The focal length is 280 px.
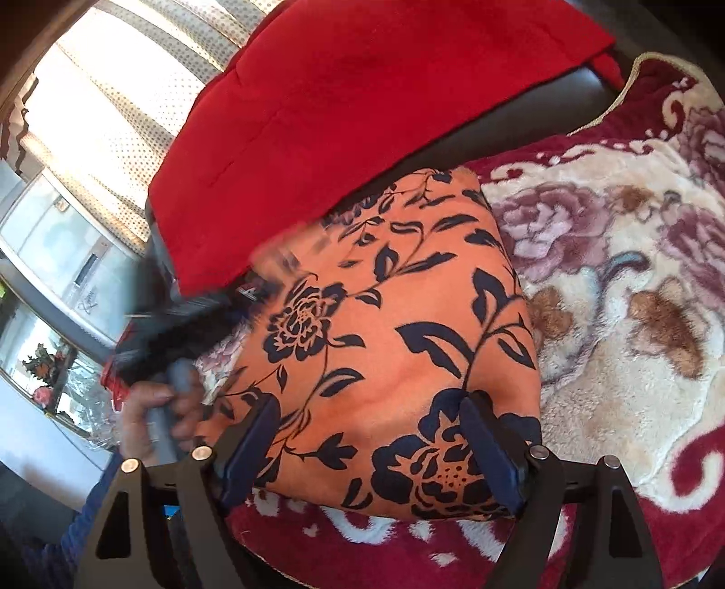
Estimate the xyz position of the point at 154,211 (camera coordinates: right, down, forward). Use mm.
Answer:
(-787, -399, 740)

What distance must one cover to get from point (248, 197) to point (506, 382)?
616 millimetres

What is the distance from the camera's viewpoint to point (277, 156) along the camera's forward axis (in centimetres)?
46.6

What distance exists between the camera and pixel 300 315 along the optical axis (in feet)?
0.709

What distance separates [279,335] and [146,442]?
168mm

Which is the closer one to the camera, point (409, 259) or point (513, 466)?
point (513, 466)

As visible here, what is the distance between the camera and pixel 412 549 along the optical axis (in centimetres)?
12.5

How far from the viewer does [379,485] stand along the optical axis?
0.114 meters

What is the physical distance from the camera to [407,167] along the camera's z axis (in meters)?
0.391

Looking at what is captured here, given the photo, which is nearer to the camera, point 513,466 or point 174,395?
point 513,466

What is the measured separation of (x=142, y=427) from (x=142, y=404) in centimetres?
2.1

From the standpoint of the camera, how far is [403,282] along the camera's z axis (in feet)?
0.541

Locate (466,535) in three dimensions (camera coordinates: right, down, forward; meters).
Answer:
(0.055, 0.121, 0.113)

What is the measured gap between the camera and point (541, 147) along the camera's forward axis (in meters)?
0.260

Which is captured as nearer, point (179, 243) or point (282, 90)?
point (282, 90)

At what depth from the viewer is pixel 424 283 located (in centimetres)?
15.4

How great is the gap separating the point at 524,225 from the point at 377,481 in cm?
22.2
